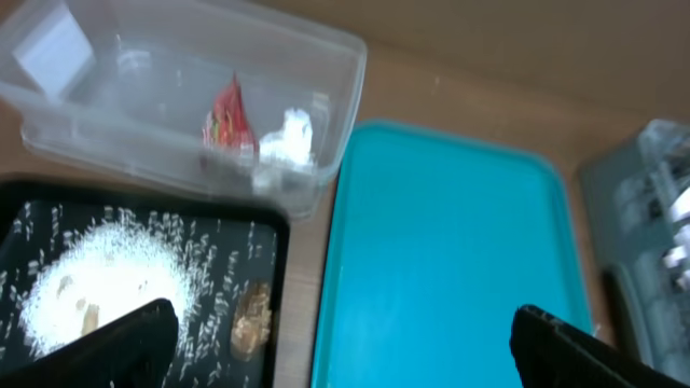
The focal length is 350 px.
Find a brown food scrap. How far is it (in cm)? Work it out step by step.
Position in the image: (250, 332)
Opposite edges: (247, 360), (255, 283)
Span in the image = sqrt((255 - 247)^2 + (360 - 283)^2) = 77 px
Physical span ≈ 6.9 cm
Distance from the camera = focal length * physical span / span in the image = 350 * 6.9 / 77 = 31.4 cm
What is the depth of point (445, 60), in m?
0.56
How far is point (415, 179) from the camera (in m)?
0.45
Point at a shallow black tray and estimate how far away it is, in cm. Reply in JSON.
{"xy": [23, 190], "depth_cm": 32.4}
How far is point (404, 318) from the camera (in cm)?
36.2
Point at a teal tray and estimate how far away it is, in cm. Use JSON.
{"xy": [451, 248], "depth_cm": 41.1}
